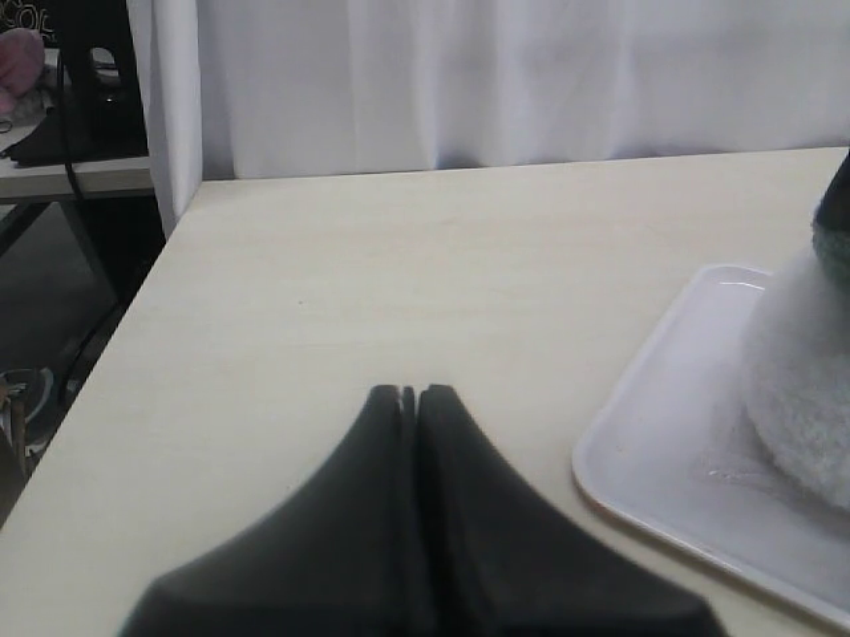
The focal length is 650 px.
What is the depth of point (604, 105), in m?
0.65
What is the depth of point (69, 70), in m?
0.72
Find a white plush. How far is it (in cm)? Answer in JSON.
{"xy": [794, 348], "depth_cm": 29.4}
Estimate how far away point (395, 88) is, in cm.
63.6
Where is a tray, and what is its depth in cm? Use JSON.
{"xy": [674, 458], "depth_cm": 34.2}
